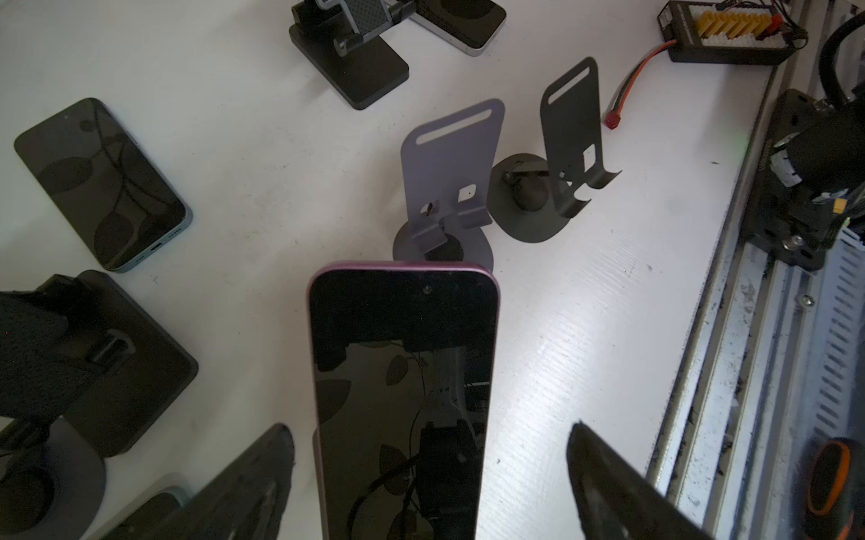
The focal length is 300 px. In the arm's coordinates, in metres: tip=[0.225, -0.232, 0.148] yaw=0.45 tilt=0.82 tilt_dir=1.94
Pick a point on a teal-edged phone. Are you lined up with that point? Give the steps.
Teal-edged phone: pixel (100, 182)
Going straight down, the gripper lands at: (426, 425)
Offset right in the picture ≈ -0.259 m
Offset up in the picture ≈ 0.162 m
Picture right, in the arm's axes = (cos(yaw), sin(yaw)) = (cos(0.45), sin(0.45)) = (0.900, 0.435)
Picture up, in the arm's axes = (-sin(yaw), cos(yaw)) = (-0.435, 0.900)
Move = offset right × picture right + offset up × picture up = -0.259 × (0.900, 0.435) + 0.162 × (-0.435, 0.900) = (-0.304, 0.033) m
Target = tip + move = (0.225, -0.232) + (-0.304, 0.033) = (-0.079, -0.199) m
Length of the move = √((-0.304)² + 0.033²) = 0.306 m
Lined up (within 0.02 m)? 0.306 ≥ 0.02, so no
